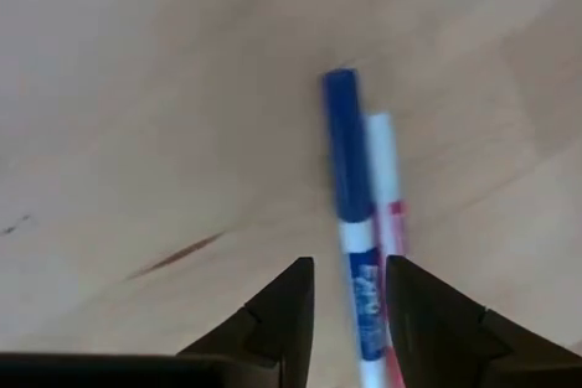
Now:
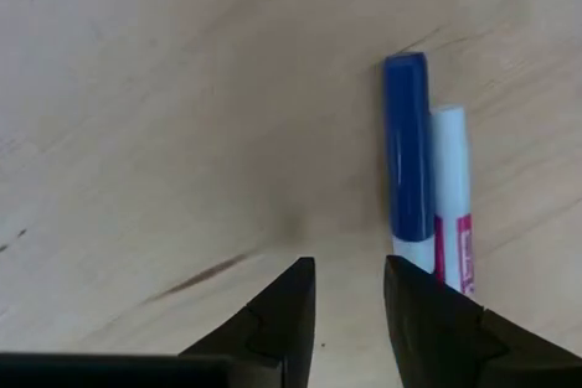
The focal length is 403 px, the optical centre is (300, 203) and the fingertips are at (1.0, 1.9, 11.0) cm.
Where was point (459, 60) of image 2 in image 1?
[386, 72]
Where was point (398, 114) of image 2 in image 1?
[336, 117]
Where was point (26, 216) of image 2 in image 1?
[28, 203]
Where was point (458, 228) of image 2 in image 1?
[392, 212]
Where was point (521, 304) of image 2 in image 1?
[457, 272]
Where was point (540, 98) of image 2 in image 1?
[452, 102]
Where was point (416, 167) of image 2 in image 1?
[354, 163]
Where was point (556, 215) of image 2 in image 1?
[475, 199]
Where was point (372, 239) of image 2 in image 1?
[319, 221]
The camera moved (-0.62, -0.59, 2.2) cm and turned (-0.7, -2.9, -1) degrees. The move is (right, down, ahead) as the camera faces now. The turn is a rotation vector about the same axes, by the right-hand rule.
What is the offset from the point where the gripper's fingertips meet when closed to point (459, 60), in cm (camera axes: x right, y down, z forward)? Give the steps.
Same point in image 1: (386, 72)
Lens distortion: small
Without the rotation = (386, 72) rotated by (0.7, 2.9, 1) degrees = (410, 67)
Parallax in x = 410 - 459 = -49 px
Pixels from centre = 410 - 300 = 110 px
Depth = (focal length × move right - pixels from centre × move ahead) / parallax = (403 × (-0.62) - 110 × 2.2) / (-49) = (-249.86 - 242) / (-49) = -491.86 / (-49) = 10.0 cm
Right of the camera = (x - centre x) × depth / focal length = (459 - 300) × 10.0 / 403 = 3.9 cm
Down from the camera = (y - centre y) × depth / focal length = (60 - 203) × 10.0 / 403 = -3.5 cm
From the fingertips = (right, down, depth) - fingertips = (3.9, -3.5, 10.0) - (1.0, 1.9, 11.0) = (2.9, -5.4, -1.0) cm
Between the fingers? no
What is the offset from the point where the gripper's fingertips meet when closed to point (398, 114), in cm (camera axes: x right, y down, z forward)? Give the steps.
Same point in image 1: (336, 117)
Lens distortion: small
Without the rotation = (336, 117) rotated by (0.7, 2.9, 1) degrees = (358, 112)
Parallax in x = 358 - 398 = -40 px
Pixels from centre = 358 - 300 = 58 px
Depth = (focal length × move right - pixels from centre × move ahead) / parallax = (403 × (-0.62) - 58 × 2.2) / (-40) = (-249.86 - 127.6) / (-40) = -377.46 / (-40) = 9.4 cm
Right of the camera = (x - centre x) × depth / focal length = (398 - 300) × 9.4 / 403 = 2.3 cm
Down from the camera = (y - centre y) × depth / focal length = (114 - 203) × 9.4 / 403 = -2.1 cm
From the fingertips = (right, down, depth) - fingertips = (2.3, -2.1, 9.4) - (1.0, 1.9, 11.0) = (1.3, -4.0, -1.6) cm
Between the fingers? no
